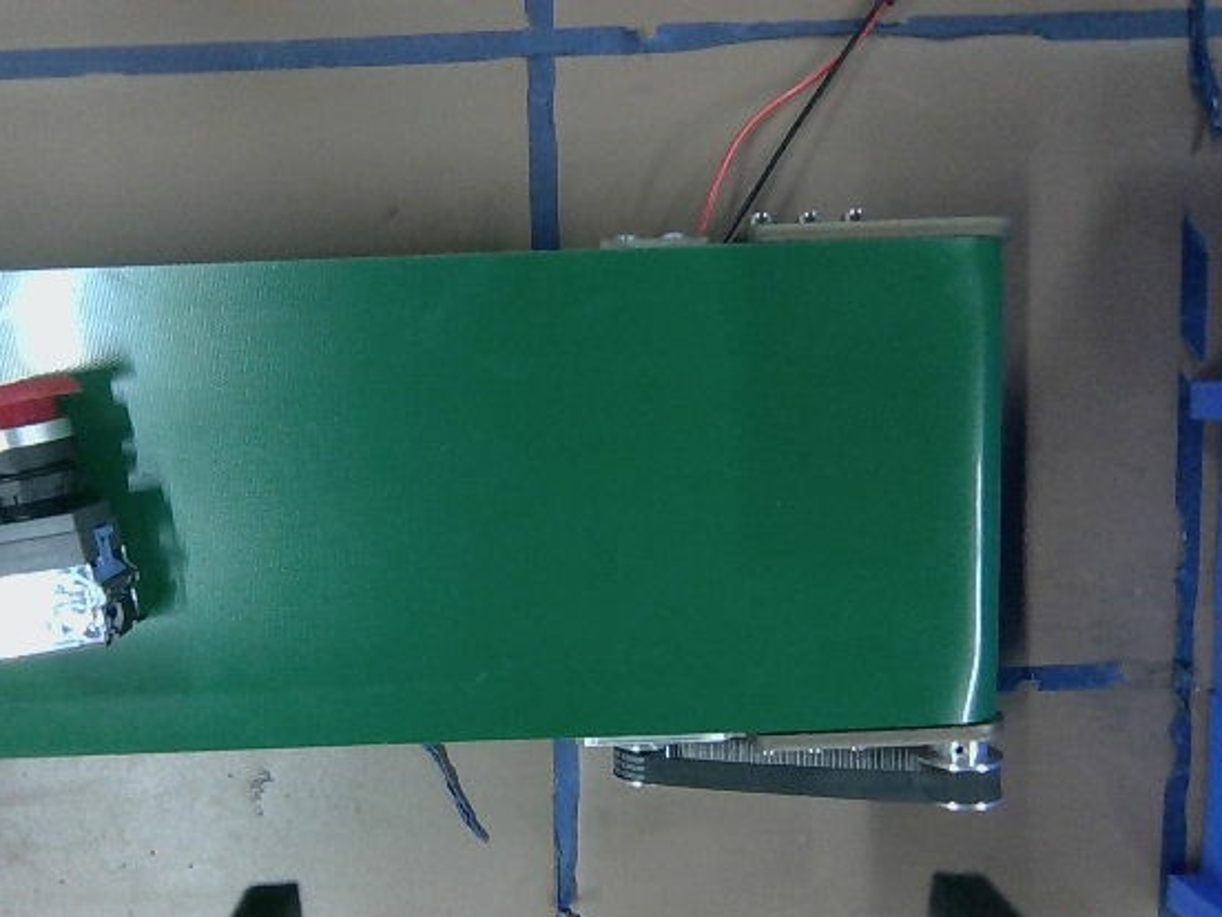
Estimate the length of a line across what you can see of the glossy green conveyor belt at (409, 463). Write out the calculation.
Actual size: about 14.7 cm
Opposite edges: (403, 259), (418, 737)
Size in pixels = sqrt((418 - 403)^2 + (737 - 259)^2) = 478 px
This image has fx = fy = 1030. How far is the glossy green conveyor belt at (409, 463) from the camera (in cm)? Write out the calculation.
Distance from the camera = focal length * actual size / size in pixels = 1030 * 14.7 / 478 = 31.7 cm
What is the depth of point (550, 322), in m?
0.311
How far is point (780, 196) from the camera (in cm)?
37.3
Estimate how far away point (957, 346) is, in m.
0.313
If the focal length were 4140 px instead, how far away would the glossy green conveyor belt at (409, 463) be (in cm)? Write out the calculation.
Distance from the camera = focal length * actual size / size in pixels = 4140 * 14.7 / 478 = 127.3 cm
